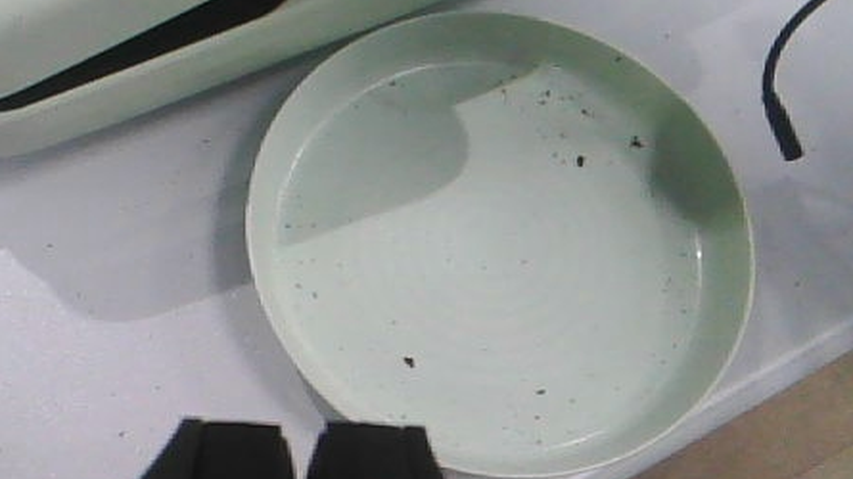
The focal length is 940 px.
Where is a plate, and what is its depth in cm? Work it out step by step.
Location: (501, 248)
Edge pixels: (269, 129), (730, 355)
Apparent size = √((730 − 269)² + (355 − 129)²) = 513 px
Actual size ≈ 18.7 cm
Depth = focal length × actual size ÷ apparent size = 940 × 18.7 ÷ 513 = 34.3 cm
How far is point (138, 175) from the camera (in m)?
0.372
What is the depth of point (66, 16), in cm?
28.0
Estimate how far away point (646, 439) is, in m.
0.325
